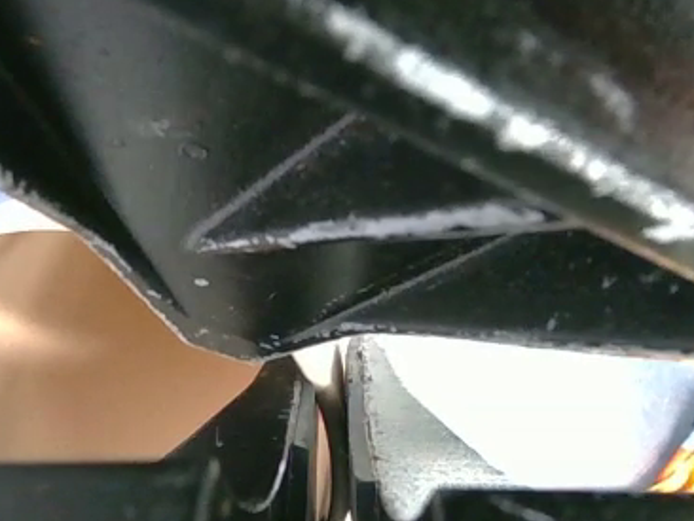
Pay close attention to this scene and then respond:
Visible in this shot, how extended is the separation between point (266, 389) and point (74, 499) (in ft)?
0.23

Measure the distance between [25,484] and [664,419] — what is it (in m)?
0.53

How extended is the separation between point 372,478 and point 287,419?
0.076ft

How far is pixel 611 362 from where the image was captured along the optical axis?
0.47 meters

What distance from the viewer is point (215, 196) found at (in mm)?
68

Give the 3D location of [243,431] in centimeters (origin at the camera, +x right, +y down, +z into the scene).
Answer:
(-1.2, 2.0, 8.9)

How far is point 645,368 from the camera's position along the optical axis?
0.48 metres

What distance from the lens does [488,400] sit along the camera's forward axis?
16.91 inches

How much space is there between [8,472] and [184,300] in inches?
2.02

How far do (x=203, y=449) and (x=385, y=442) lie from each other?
21 millimetres

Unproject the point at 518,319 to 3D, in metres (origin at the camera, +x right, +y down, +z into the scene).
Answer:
(0.016, 0.006, 0.071)

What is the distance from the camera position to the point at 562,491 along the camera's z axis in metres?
0.03

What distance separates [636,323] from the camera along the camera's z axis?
6.4 centimetres

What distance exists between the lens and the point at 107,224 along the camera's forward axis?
0.07 metres

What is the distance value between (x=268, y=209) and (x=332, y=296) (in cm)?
1.9

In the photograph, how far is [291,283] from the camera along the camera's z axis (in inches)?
3.16

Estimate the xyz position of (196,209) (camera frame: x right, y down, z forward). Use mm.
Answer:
(-14, -5, 70)

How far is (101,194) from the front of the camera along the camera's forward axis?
68 mm
